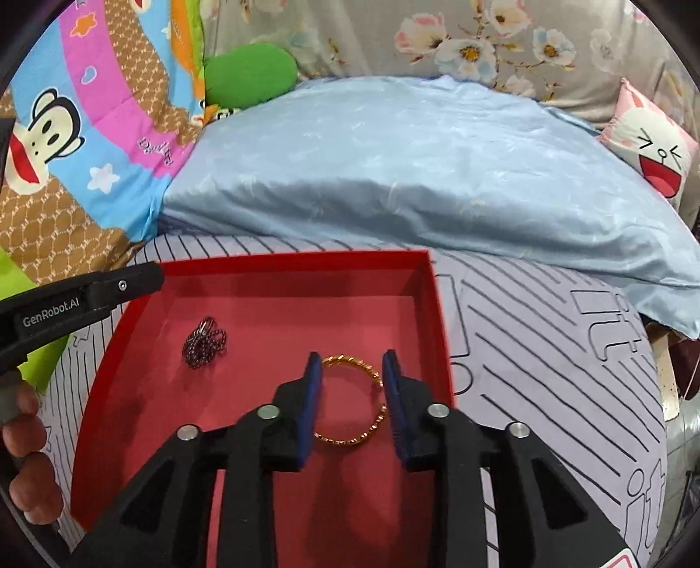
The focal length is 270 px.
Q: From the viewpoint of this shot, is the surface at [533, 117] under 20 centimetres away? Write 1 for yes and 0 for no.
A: 0
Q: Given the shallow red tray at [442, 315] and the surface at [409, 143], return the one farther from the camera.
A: Between the shallow red tray at [442, 315] and the surface at [409, 143], the one lying at greater depth is the surface at [409, 143].
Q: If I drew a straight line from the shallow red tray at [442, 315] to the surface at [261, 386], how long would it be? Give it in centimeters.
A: The distance of the shallow red tray at [442, 315] from the surface at [261, 386] is about 12.8 centimetres.
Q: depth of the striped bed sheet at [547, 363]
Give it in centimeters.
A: Relative to the camera, the striped bed sheet at [547, 363] sits at a depth of 16.2 centimetres.
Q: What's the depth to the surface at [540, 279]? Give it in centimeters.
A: From the viewpoint of this photo, the surface at [540, 279] is 21.3 centimetres away.
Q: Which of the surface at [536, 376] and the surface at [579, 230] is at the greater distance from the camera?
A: Between the surface at [536, 376] and the surface at [579, 230], the more distant from the lens is the surface at [579, 230].
